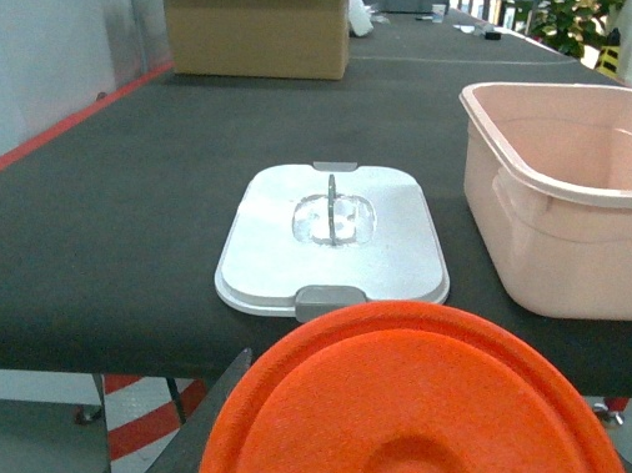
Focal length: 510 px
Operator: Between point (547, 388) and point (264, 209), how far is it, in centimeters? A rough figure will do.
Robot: 58 centimeters
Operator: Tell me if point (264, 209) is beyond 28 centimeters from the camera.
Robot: yes
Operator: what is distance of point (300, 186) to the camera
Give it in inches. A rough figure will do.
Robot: 27 inches
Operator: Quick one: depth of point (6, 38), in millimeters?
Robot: 879 millimeters
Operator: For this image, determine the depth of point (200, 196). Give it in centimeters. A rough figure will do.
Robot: 71 centimeters
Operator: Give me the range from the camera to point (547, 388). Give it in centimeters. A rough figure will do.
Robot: 7 centimeters
